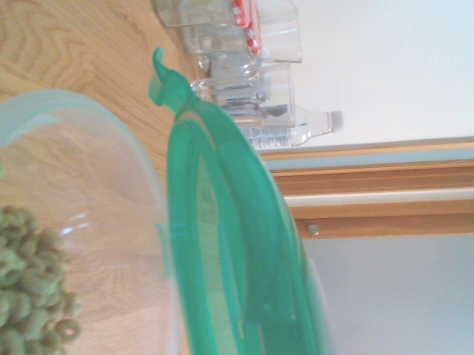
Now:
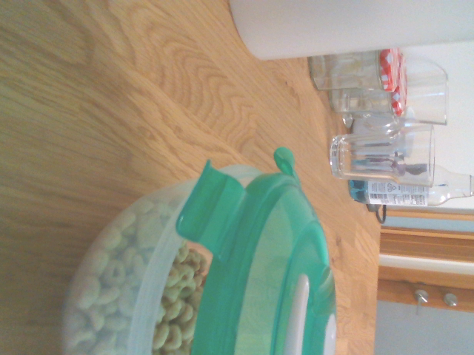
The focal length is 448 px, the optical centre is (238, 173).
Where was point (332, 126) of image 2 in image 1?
[189, 70]
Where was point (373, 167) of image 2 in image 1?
[236, 112]
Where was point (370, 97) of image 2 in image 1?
[224, 36]
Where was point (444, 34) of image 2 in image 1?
out of view
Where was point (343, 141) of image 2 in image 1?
[202, 86]
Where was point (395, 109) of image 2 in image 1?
[250, 47]
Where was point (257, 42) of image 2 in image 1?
out of view
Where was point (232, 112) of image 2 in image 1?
[57, 51]
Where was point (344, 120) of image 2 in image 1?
[200, 63]
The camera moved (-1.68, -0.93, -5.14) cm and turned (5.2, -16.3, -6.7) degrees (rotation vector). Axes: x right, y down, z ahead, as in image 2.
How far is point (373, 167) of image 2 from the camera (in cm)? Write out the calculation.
Same point in image 1: (236, 112)
Lens distortion: small
Without the rotation = (236, 112) rotated by (-5.2, 16.3, 6.7) degrees = (371, 159)
Shift in y = 159 − 167 = -8 px, too small to triangulate
Depth ≈ 61.0 cm
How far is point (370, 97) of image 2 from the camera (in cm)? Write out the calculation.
Same point in image 1: (224, 36)
Lens distortion: small
Without the rotation = (224, 36) rotated by (-5.2, 16.3, 6.7) degrees = (367, 82)
Shift in y = 82 − 97 = -15 px
Pixels from centre = 82 − 173 = -91 px
Depth = (focal length × move down − pixels from centre × move ahead) ÷ shift = (448 × (-0.93) − (-91) × (-5.14)) ÷ (-15) = (-416.64 − 467.74) ÷ (-15) = -884.38 ÷ (-15) = 59.0 cm
